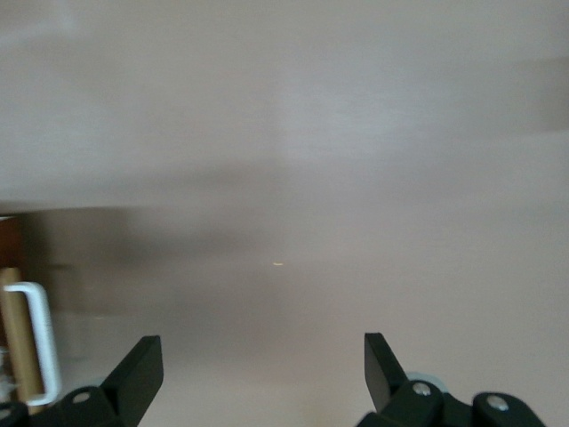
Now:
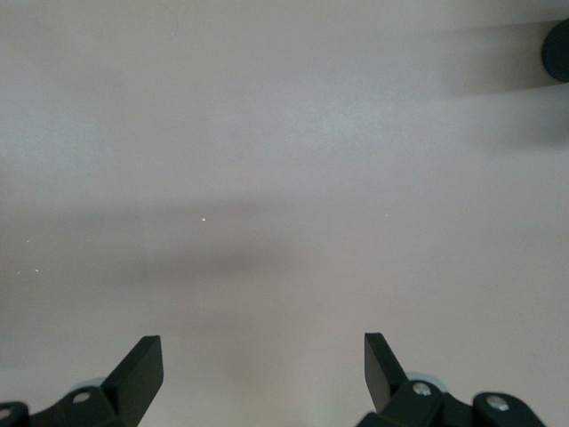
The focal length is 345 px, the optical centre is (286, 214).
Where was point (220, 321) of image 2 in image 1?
[291, 369]
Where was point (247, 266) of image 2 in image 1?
[321, 313]
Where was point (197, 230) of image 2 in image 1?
[268, 277]
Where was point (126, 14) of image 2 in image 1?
[193, 49]
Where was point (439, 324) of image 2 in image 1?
[522, 368]
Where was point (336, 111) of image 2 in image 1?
[419, 150]
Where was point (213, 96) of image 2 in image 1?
[287, 136]
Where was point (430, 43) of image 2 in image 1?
[523, 75]
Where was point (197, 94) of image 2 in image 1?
[270, 134]
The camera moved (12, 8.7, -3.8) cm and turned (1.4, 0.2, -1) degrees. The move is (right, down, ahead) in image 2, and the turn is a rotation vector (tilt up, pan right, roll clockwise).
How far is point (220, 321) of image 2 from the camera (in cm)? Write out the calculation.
In image 1: (291, 369)
Lens distortion: small
Corrected for the turn = (291, 369) rotated by (-1.4, -0.2, 1) degrees = (287, 379)
Shift in x = 287 − 220 = 67 px
Pixels from centre = 287 − 286 = 1 px
Depth = (focal length × move right − pixels from centre × move ahead) / shift = (345 × 12 − 1 × (-3.8)) / 67 = (4140 − (-3.8)) / 67 = 4143.8 / 67 = 61.8 cm
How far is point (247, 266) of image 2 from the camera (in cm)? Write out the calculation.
In image 1: (321, 313)
Lens distortion: small
Corrected for the turn = (321, 313) rotated by (-1.4, -0.2, 1) degrees = (318, 323)
Shift in x = 318 − 247 = 71 px
Pixels from centre = 318 − 286 = 32 px
Depth = (focal length × move right − pixels from centre × move ahead) / shift = (345 × 12 − 32 × (-3.8)) / 71 = (4140 − (-121.6)) / 71 = 4261.6 / 71 = 60.0 cm
